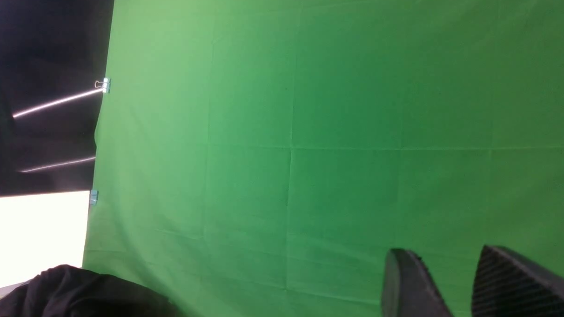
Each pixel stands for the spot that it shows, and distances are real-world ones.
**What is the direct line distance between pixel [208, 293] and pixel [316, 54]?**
19.2 inches

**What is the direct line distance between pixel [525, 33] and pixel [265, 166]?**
17.9 inches

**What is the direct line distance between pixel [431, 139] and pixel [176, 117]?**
19.4 inches

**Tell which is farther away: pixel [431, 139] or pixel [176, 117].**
pixel [176, 117]

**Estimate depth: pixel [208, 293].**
31.7 inches

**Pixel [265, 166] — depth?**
30.2 inches

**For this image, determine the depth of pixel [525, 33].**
23.5 inches

